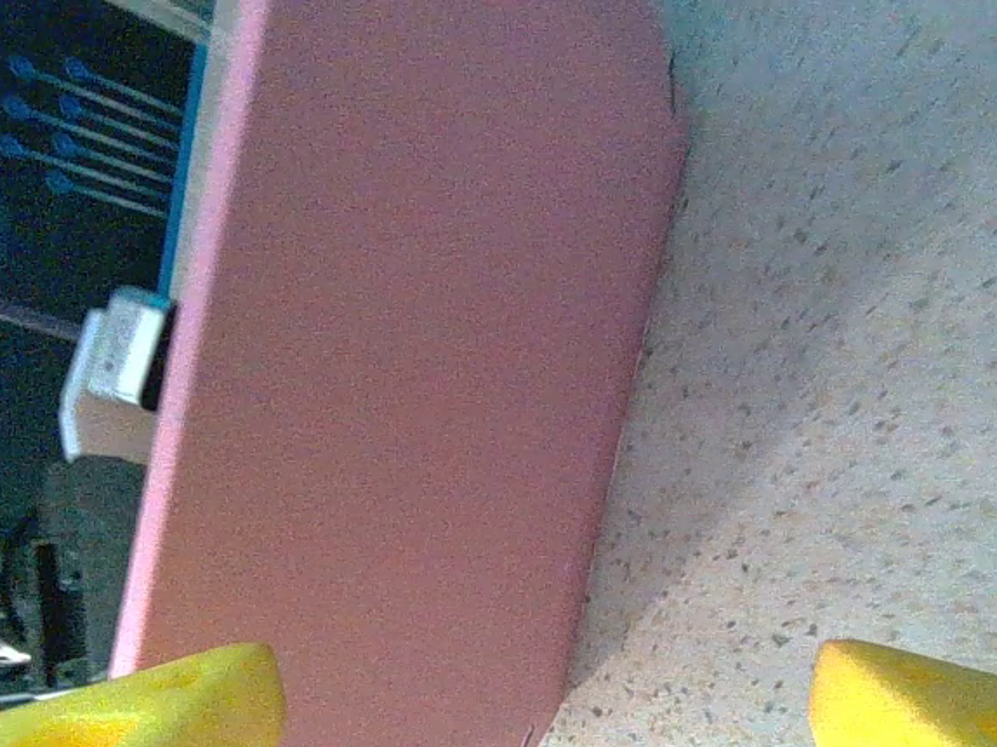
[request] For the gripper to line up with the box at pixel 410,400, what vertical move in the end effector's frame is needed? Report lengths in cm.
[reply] up 1.4
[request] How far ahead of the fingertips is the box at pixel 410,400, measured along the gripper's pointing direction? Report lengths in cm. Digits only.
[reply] 6.1
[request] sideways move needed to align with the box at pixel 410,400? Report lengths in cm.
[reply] left 2.7
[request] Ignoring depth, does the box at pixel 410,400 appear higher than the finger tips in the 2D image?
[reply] yes
